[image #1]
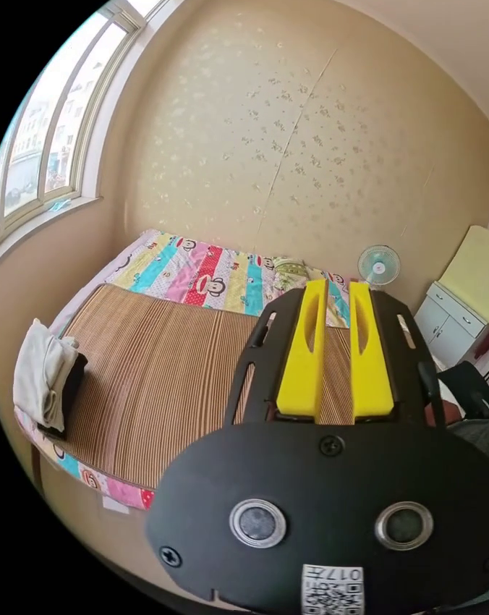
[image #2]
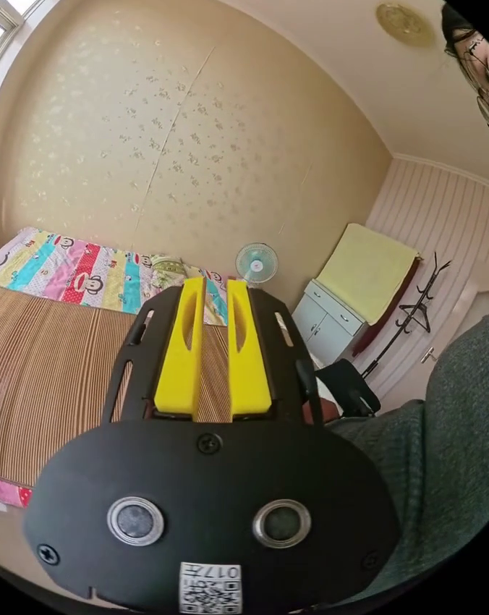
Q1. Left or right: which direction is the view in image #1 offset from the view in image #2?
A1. left

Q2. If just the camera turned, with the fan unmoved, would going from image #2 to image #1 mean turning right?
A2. no

